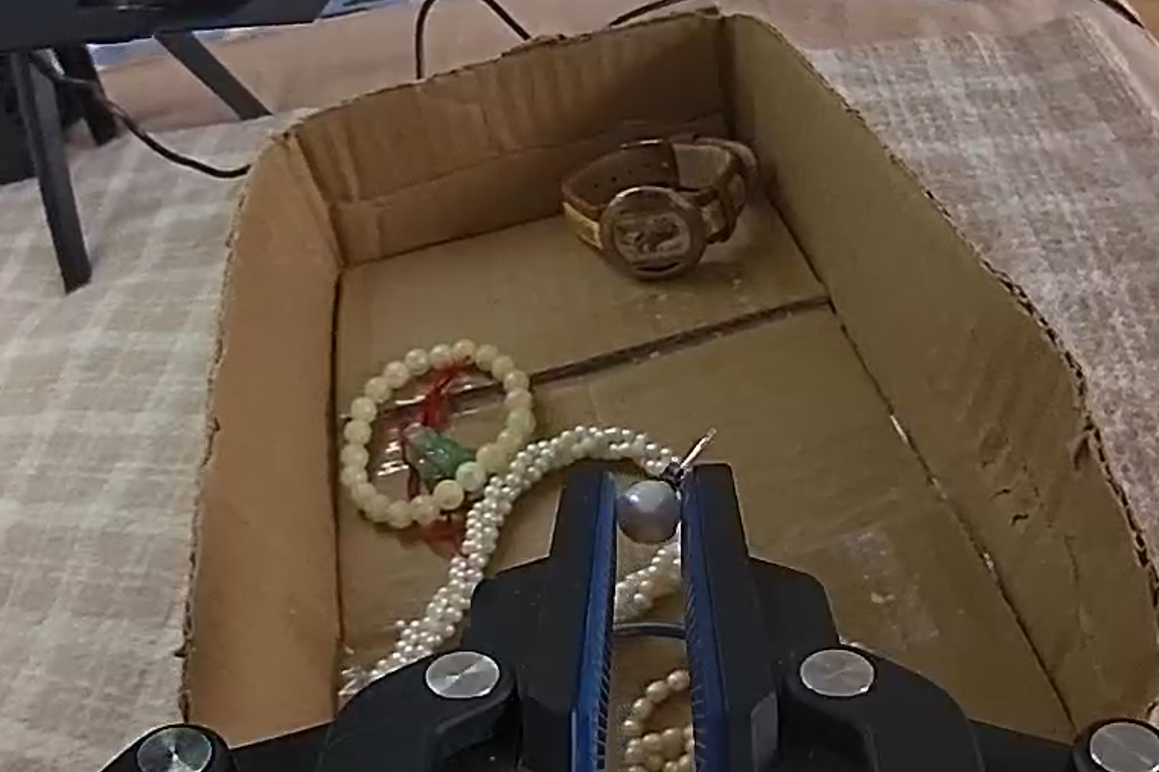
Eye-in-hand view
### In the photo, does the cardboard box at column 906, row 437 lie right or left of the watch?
Right

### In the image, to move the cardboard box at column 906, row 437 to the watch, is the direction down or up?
Up

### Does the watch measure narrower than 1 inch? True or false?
False

